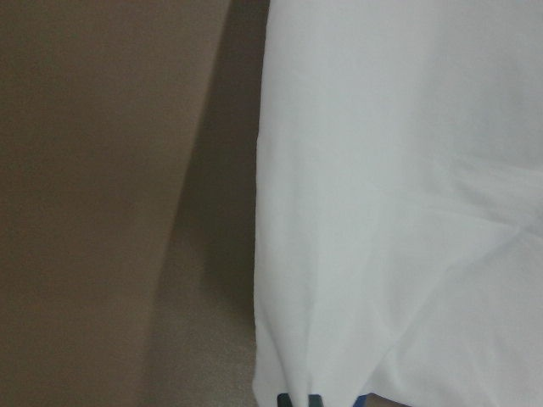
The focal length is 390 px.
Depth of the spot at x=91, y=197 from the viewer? Approximately 175 mm.
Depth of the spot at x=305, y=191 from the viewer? Approximately 176 mm.
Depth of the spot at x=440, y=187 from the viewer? Approximately 221 mm.
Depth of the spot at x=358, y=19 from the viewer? Approximately 195 mm.
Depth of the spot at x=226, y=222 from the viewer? Approximately 194 mm.
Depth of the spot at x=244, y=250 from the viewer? Approximately 199 mm.
